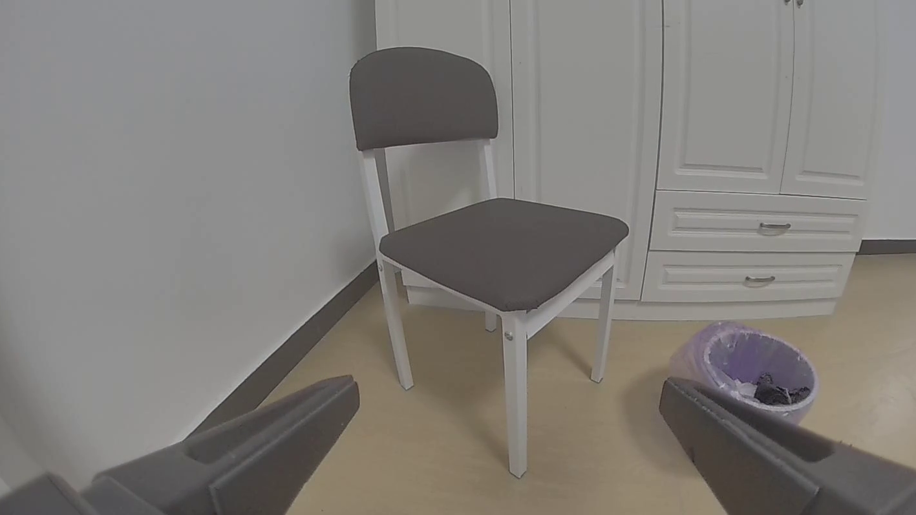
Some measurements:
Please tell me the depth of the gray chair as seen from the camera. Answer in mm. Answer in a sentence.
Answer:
The range from the camera to the gray chair is 509 mm.
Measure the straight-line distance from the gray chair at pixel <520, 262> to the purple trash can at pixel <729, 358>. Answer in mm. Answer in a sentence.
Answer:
The real-world distance between the gray chair at pixel <520, 262> and the purple trash can at pixel <729, 358> is approximately 502 mm.
